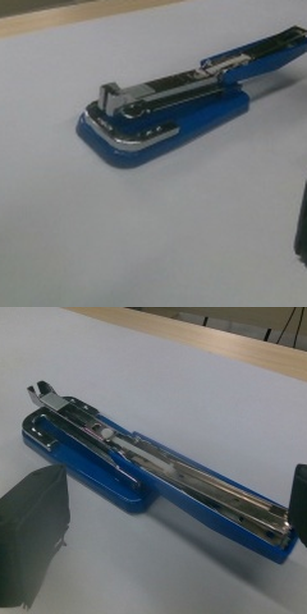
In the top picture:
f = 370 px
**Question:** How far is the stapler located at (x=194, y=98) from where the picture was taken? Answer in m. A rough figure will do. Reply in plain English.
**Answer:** In camera coordinates, the stapler located at (x=194, y=98) has a depth of 0.26 m.

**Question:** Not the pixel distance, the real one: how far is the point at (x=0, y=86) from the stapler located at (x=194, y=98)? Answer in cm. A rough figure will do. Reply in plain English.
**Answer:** The point at (x=0, y=86) and the stapler located at (x=194, y=98) sit about 15 cm from each other.

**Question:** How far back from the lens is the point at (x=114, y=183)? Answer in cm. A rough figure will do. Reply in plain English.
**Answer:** From the lens, the point at (x=114, y=183) is about 21 cm away.

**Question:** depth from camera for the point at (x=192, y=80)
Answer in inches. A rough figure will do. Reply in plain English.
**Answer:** The point at (x=192, y=80) is at a depth of 10 in.

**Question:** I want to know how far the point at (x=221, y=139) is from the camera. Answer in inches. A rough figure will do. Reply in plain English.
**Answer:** The point at (x=221, y=139) appears at a camera distance of 10 in.

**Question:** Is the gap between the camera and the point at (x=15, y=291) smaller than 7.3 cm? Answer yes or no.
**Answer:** no

